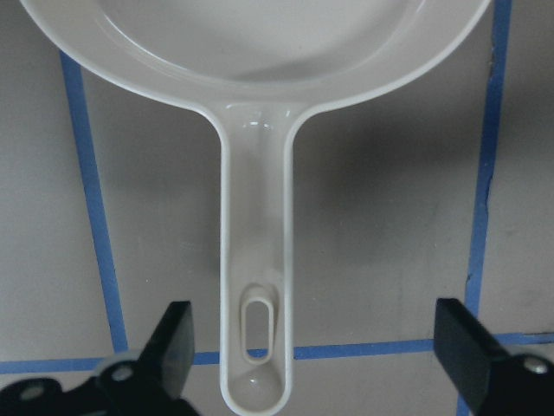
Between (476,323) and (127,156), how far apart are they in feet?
0.654

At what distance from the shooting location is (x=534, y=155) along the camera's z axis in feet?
0.810

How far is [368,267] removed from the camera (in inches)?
10.35

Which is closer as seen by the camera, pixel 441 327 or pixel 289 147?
pixel 441 327

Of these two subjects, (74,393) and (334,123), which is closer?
(74,393)

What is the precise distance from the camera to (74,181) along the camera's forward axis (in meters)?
0.239

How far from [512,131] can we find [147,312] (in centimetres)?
25.4

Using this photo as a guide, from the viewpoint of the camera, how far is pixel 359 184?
0.811 feet

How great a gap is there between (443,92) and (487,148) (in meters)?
0.045

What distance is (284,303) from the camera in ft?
0.628

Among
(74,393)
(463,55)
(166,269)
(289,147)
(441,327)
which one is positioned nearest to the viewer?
(74,393)

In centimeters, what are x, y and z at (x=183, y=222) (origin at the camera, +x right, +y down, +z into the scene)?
(-6.1, 0.9, 24.9)

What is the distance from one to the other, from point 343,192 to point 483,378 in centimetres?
15.3

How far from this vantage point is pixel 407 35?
21.7 cm

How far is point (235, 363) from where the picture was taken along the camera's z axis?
0.180m

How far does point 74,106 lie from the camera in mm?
227

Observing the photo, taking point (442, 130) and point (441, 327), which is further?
point (442, 130)

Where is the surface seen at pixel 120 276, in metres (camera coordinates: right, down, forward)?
(-0.104, 0.044, 0.257)

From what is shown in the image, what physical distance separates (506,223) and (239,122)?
18.4 centimetres

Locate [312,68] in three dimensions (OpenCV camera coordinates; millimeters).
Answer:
(16, -77, 225)

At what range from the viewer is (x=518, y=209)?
25.6cm

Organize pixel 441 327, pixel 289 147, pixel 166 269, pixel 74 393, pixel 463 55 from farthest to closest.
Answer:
1. pixel 166 269
2. pixel 463 55
3. pixel 289 147
4. pixel 441 327
5. pixel 74 393

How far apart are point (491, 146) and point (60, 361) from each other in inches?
12.24
